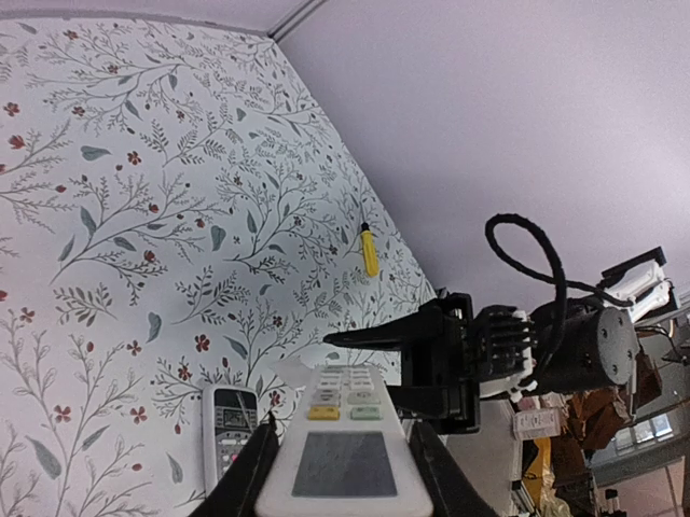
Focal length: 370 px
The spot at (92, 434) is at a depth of 8 inches.
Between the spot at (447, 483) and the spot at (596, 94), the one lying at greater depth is the spot at (596, 94).
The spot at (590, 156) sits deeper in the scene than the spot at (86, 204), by 14 inches.
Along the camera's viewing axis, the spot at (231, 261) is 15 inches out.
